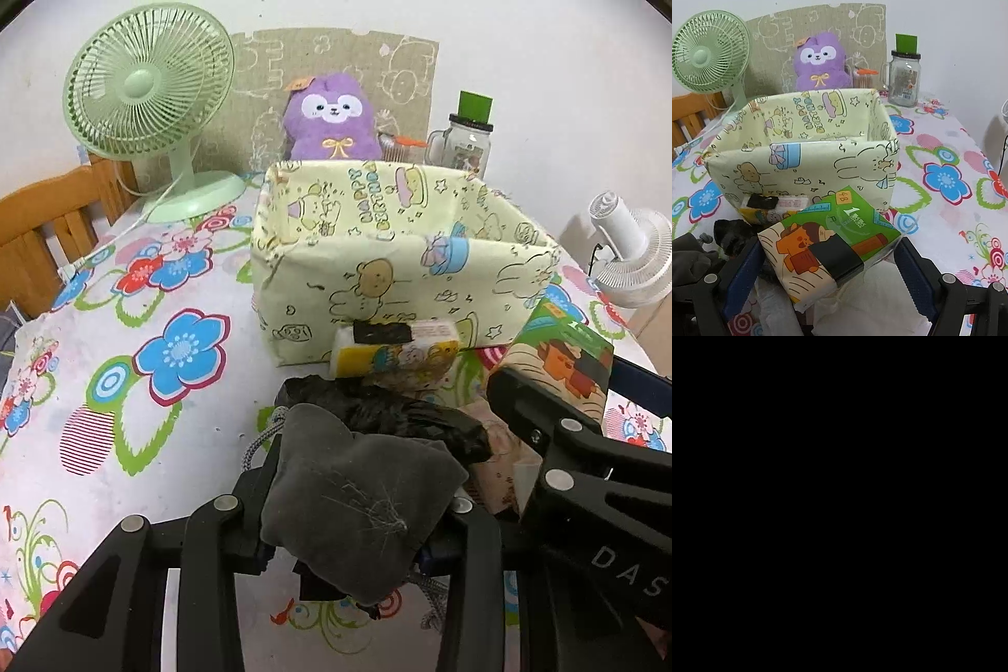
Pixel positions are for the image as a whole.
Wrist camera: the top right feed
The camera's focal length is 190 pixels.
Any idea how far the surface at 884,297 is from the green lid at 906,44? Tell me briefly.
Close to 46.6 centimeters.

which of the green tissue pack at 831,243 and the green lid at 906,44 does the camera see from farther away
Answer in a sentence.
It's the green lid.

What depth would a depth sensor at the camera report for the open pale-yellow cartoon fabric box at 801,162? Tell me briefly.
Close to 15.6 centimeters.

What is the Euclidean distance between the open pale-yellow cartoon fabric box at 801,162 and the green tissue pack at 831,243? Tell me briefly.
About 8.1 centimeters.

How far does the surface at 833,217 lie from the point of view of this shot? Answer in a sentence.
Its depth is about 10.9 centimeters.

